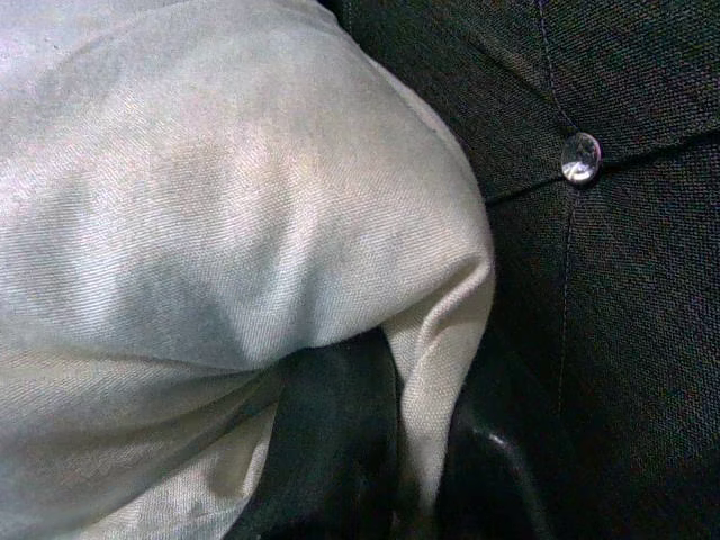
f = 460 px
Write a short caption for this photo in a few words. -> Pale fabric against dark tufted upholstery
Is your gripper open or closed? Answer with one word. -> Closed
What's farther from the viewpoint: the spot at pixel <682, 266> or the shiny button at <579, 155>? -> the shiny button at <579, 155>
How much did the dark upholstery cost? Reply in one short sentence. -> I can't tell its cost from a photo.
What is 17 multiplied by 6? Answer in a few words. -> It's 102
